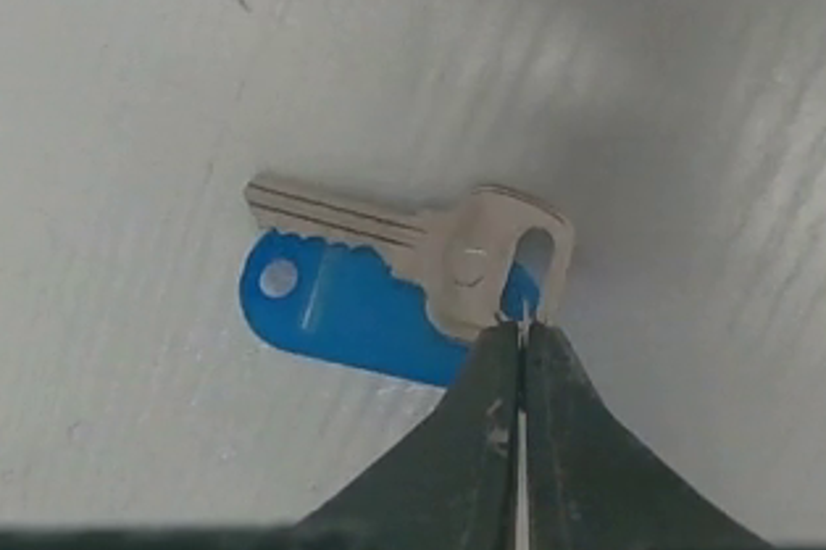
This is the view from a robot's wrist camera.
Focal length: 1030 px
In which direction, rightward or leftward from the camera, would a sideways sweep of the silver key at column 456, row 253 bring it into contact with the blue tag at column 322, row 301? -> Leftward
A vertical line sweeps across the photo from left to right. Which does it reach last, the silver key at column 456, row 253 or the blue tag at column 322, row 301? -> The silver key
